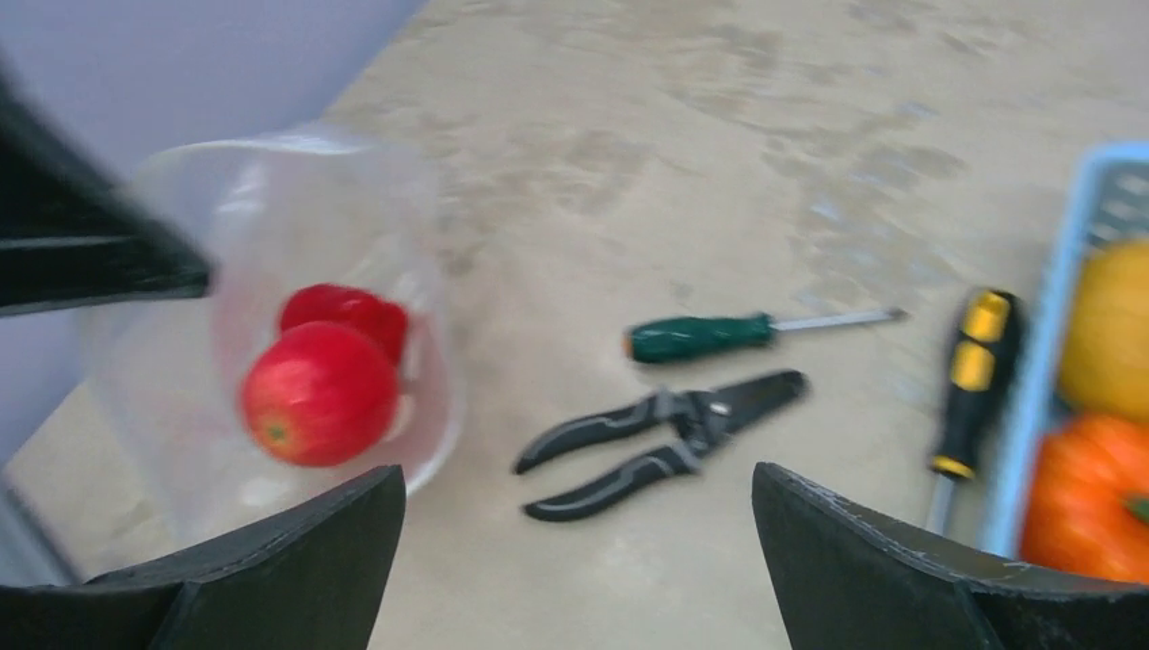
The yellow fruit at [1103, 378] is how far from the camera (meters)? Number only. 0.253
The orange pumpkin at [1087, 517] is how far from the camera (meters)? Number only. 0.220
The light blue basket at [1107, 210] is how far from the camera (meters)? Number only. 0.275
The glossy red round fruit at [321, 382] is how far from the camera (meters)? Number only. 0.301
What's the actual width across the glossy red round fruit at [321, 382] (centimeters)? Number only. 7.7
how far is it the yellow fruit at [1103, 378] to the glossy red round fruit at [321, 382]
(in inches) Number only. 14.3
